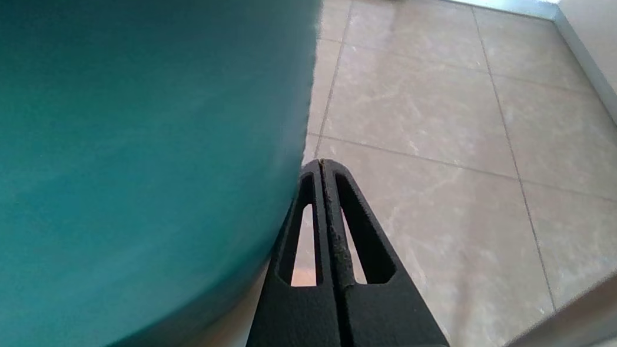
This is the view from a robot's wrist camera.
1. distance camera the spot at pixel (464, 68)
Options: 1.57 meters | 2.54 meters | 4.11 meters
1.57 meters
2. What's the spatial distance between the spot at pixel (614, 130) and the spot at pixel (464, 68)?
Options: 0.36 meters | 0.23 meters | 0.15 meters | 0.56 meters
0.56 meters
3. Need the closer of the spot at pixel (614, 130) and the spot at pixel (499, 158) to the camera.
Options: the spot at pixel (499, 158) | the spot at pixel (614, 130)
the spot at pixel (499, 158)
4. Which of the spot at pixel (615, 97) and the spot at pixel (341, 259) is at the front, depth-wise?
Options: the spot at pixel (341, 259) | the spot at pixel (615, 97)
the spot at pixel (341, 259)
